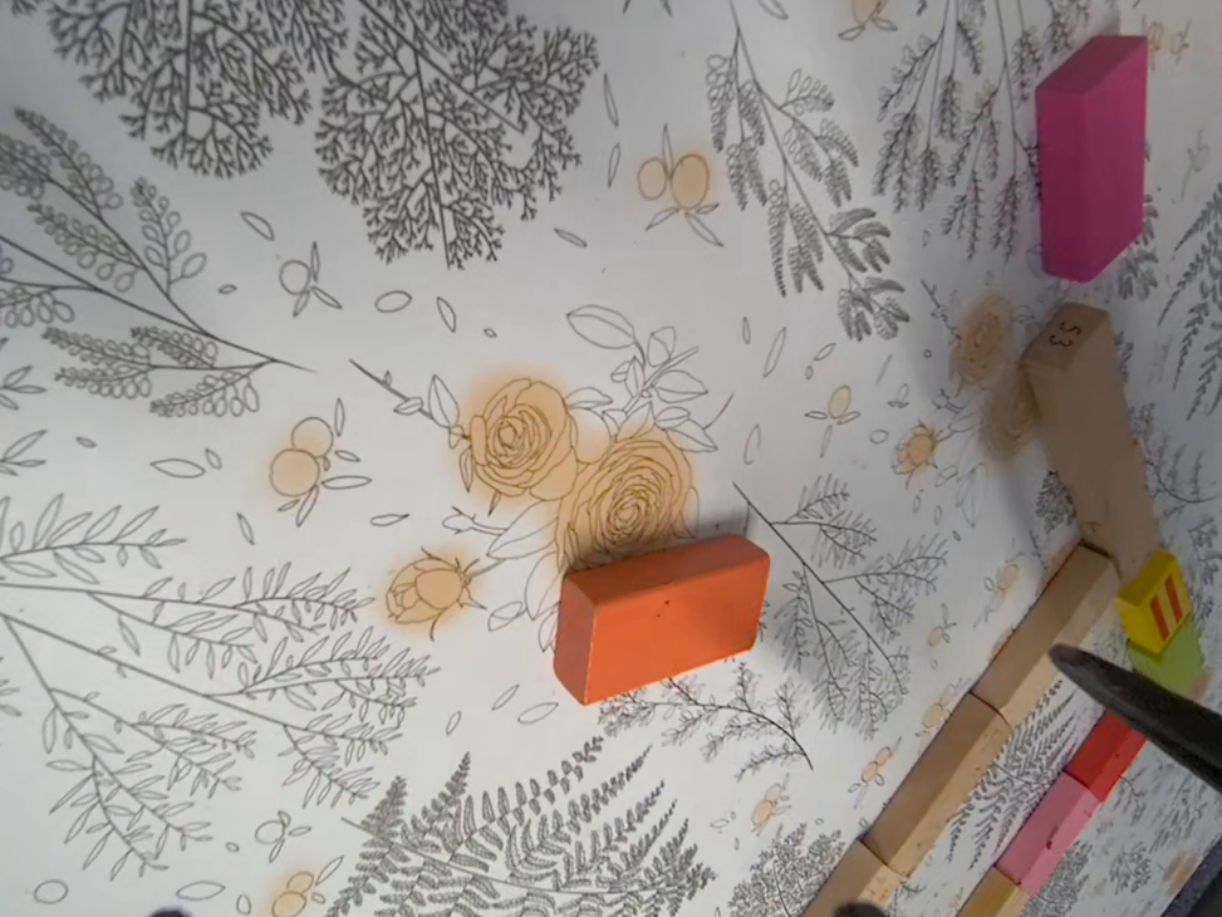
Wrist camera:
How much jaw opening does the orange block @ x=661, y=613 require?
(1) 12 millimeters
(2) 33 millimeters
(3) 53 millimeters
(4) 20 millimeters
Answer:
2
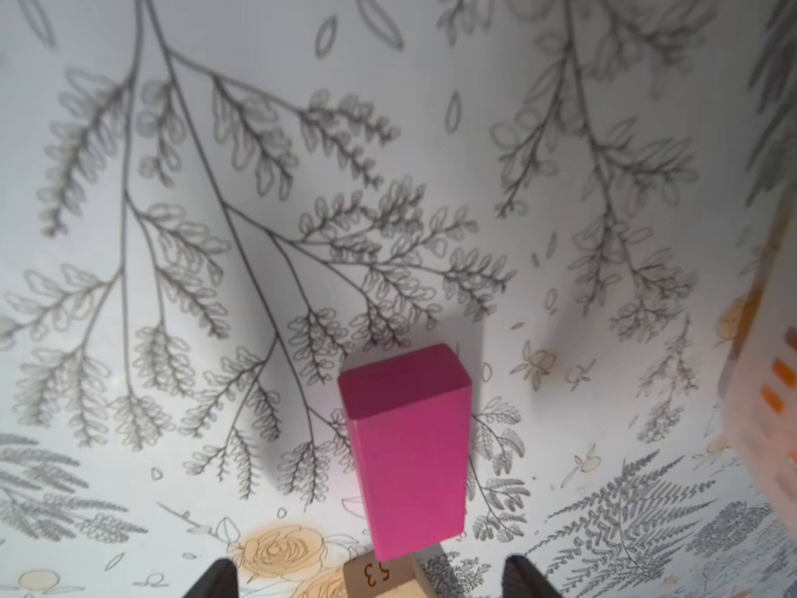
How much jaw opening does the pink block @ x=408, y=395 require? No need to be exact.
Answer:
28 millimeters
